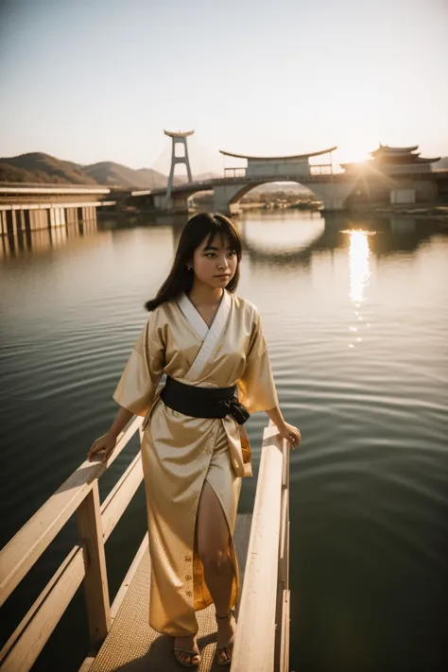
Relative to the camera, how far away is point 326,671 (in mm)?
2121

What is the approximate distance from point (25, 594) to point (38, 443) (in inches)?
60.9

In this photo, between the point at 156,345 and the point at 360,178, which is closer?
the point at 156,345

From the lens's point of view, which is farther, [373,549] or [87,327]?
[87,327]

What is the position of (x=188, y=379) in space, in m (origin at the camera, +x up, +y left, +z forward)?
(-0.13, 0.10, 1.61)

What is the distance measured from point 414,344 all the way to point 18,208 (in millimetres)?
23490

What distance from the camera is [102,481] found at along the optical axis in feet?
11.8

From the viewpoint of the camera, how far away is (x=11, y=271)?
13.7 m

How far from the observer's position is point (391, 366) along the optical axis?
544 cm

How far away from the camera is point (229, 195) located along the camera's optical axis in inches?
1655

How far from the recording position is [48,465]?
3.74 m

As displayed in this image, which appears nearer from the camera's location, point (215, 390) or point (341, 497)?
point (215, 390)

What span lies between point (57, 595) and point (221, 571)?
48 centimetres

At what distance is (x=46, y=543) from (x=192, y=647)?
0.67 meters

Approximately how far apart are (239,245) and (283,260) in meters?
14.5

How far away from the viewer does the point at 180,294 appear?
1684 millimetres

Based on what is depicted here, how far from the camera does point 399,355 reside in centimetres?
584

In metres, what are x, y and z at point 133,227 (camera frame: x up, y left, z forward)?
(6.41, 5.33, 32.16)

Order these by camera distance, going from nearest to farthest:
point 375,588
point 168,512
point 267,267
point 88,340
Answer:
point 168,512 → point 375,588 → point 88,340 → point 267,267

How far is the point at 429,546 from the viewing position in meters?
2.73

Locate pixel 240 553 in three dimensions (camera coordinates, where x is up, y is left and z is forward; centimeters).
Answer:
(-95, -7, 238)

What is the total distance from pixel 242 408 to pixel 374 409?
9.82 feet

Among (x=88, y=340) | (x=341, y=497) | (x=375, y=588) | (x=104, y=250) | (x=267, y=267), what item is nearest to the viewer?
(x=375, y=588)
